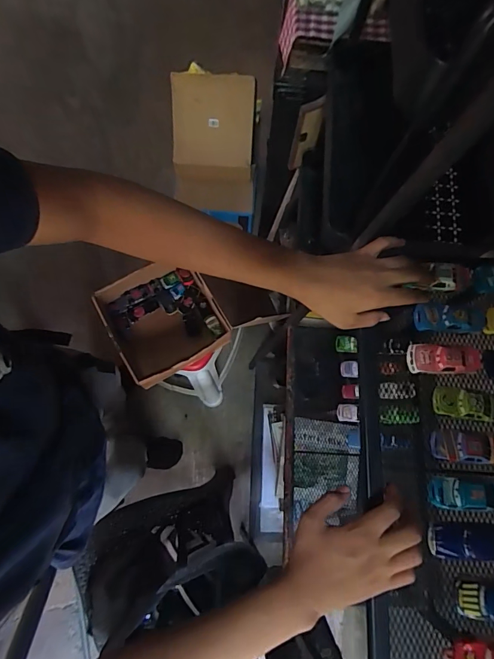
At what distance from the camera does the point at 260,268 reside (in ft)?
1.431

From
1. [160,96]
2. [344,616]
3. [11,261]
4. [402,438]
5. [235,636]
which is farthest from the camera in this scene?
[160,96]

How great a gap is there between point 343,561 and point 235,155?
1.222 m

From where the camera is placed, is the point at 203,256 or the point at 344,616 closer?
the point at 203,256

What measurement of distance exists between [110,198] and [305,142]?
739 mm

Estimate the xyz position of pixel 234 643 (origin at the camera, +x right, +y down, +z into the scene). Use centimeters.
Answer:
(-1.2, 29.5, 36.4)

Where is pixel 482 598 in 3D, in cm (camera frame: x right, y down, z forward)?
(23.9, 27.3, 39.5)

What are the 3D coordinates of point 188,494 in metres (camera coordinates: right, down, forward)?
(-0.150, 0.426, 1.004)

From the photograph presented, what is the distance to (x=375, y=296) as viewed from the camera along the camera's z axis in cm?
43.9

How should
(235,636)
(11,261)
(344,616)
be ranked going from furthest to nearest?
1. (344,616)
2. (11,261)
3. (235,636)

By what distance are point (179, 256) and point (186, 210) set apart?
4.7 cm

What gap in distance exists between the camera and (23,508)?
0.332 meters

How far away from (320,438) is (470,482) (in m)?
0.752

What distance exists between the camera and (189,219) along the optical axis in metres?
0.408

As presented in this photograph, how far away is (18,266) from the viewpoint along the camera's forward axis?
1218 millimetres

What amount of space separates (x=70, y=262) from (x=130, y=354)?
0.445m

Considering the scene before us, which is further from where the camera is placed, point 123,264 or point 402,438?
point 123,264

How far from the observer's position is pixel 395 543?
1.274ft

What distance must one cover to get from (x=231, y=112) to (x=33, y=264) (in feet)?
2.554

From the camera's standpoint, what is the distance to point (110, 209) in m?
0.372

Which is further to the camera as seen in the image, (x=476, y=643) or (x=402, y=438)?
(x=402, y=438)

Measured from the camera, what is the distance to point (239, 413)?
4.861ft

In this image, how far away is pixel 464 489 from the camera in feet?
1.393
